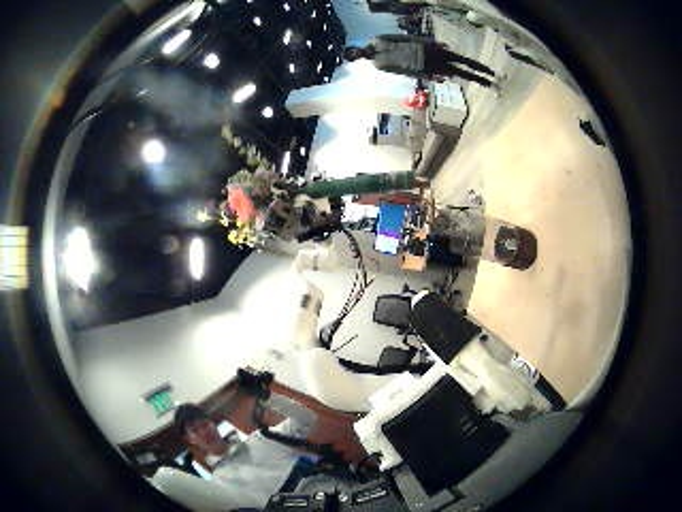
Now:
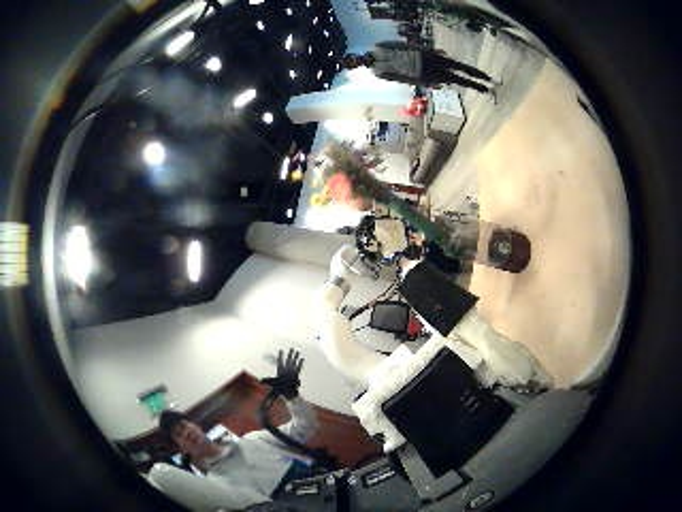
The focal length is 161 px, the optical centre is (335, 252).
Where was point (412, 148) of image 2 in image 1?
[414, 141]
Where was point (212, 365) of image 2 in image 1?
[214, 365]
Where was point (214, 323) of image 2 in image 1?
[217, 321]
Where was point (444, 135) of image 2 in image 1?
[447, 128]
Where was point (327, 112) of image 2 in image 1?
[327, 105]
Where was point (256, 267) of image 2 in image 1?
[258, 264]
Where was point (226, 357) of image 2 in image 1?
[229, 355]
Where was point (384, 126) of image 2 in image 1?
[386, 119]
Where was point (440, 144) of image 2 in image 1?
[442, 137]
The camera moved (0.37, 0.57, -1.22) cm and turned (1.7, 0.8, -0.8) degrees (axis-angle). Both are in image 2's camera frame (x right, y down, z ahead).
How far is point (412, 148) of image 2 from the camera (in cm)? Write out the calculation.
In image 1: (414, 141)
Lens distortion: too large to triangulate
Depth ≈ 302.3 cm
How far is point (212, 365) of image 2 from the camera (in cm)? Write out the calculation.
In image 1: (214, 365)
Lens distortion: too large to triangulate
Depth ≈ 116.7 cm
